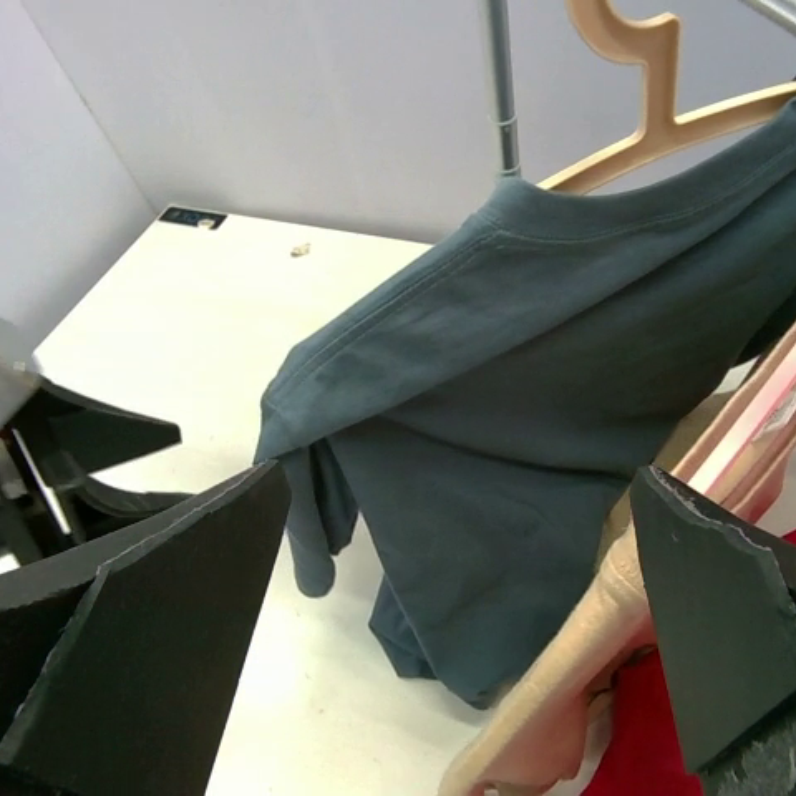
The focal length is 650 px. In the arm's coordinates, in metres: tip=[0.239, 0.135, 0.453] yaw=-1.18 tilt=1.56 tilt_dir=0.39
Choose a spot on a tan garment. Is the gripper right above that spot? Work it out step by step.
Tan garment: at (529, 747)
Spot straight below the gripper: (552, 786)
Offset right in the image ≈ 0.004 m
Offset up in the image ≈ -0.028 m, ignoring height (the point only appears above the landing spot because of the viewpoint)
Image right, in the arm's axes = (cos(yaw), sin(yaw)) = (cos(-1.18), sin(-1.18)) = (0.381, -0.925)
Image up, in the arm's axes = (-sin(yaw), cos(yaw)) = (0.925, 0.381)
Move = offset right × image right + offset up × image up = 0.004 × (0.381, -0.925) + (-0.028) × (0.925, 0.381) = (-0.024, -0.014) m
Goal = tip + move = (0.239, 0.135) + (-0.024, -0.014) = (0.215, 0.121) m
Distance to move = √((-0.024)² + (-0.014)²) = 0.028 m
Lined up (within 0.02 m)? 0.028 ≥ 0.02, so no
